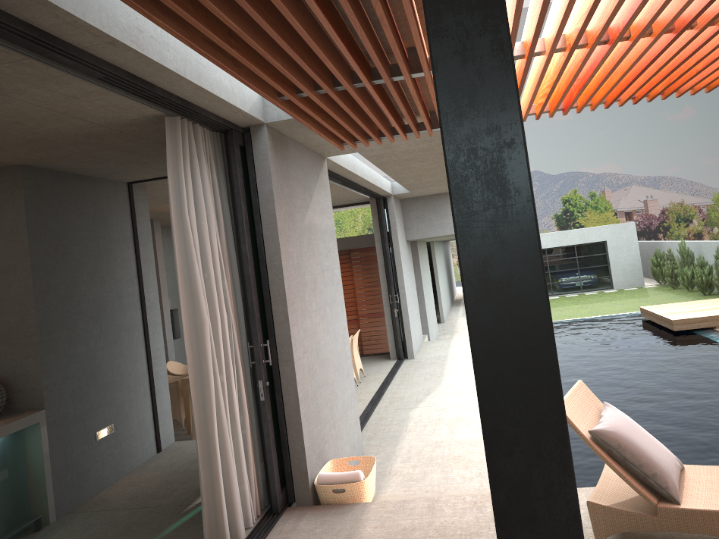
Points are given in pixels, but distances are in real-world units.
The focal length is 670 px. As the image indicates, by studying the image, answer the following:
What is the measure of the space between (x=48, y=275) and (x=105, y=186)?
1.38 metres

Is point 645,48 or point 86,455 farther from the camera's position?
point 86,455

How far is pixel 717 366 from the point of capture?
370 inches

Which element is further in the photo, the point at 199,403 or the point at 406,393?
the point at 406,393

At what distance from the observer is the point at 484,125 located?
999mm

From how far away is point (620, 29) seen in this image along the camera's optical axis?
328 cm

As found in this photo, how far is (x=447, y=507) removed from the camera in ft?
16.0

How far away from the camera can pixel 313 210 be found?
255 inches

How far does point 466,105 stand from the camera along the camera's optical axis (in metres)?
1.00

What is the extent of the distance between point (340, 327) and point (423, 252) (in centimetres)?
1231

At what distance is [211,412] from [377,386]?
661 cm

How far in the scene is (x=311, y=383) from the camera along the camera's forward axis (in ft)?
18.5

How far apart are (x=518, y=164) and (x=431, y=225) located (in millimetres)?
13730

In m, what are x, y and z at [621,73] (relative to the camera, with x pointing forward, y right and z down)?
(4.28, 1.71, -1.27)

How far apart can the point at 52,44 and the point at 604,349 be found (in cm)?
1081

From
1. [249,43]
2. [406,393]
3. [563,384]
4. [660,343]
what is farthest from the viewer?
[660,343]

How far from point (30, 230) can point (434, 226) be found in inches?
395

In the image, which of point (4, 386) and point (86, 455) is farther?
point (86, 455)

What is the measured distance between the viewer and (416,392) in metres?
10.3

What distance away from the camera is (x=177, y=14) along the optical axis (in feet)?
7.65

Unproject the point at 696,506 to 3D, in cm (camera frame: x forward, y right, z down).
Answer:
(369, 180, 126)

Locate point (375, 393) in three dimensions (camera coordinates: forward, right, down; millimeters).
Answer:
(10438, 249, 1880)

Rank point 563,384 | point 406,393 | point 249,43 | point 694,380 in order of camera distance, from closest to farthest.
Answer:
1. point 249,43
2. point 694,380
3. point 563,384
4. point 406,393
